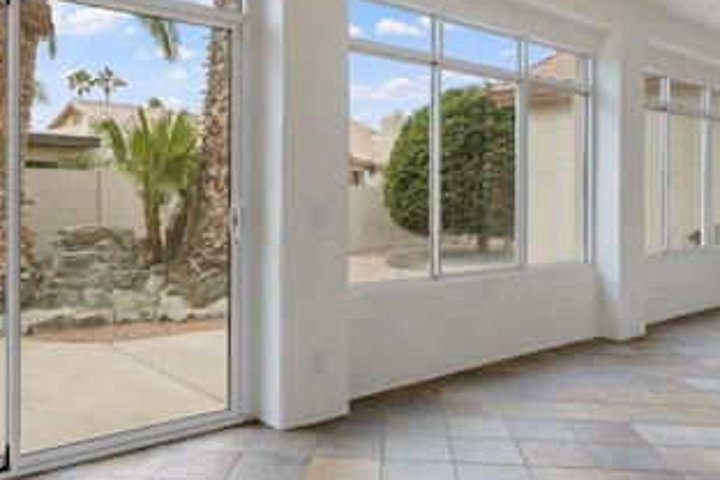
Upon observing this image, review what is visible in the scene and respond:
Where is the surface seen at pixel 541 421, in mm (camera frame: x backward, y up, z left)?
(-3603, -977, -982)

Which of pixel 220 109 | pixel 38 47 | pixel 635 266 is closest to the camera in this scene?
pixel 38 47

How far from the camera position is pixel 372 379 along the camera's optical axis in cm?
401

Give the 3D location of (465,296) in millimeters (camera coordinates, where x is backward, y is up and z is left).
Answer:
(-4496, -377, -720)

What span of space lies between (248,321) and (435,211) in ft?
5.18

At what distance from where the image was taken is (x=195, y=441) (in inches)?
127

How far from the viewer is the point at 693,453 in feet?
10.5

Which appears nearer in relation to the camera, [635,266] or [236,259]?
[236,259]

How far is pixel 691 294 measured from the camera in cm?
679

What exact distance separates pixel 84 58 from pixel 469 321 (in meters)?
2.99

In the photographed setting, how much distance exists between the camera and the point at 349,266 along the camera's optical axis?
3779mm

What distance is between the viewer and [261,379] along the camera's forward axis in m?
3.48

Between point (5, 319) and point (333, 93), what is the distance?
6.39 feet

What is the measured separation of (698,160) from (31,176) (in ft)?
21.6

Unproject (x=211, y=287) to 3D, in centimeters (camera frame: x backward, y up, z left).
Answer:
(-338, -24, 80)

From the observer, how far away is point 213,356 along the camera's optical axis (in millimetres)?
3439

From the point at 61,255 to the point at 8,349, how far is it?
46 cm

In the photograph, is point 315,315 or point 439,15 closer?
point 315,315

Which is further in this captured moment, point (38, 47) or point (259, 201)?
point (259, 201)

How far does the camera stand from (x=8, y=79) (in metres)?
2.66

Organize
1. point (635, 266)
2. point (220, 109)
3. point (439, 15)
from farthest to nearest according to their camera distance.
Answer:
point (635, 266), point (439, 15), point (220, 109)

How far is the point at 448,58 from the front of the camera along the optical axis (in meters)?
4.33

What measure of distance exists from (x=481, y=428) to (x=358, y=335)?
2.90 feet
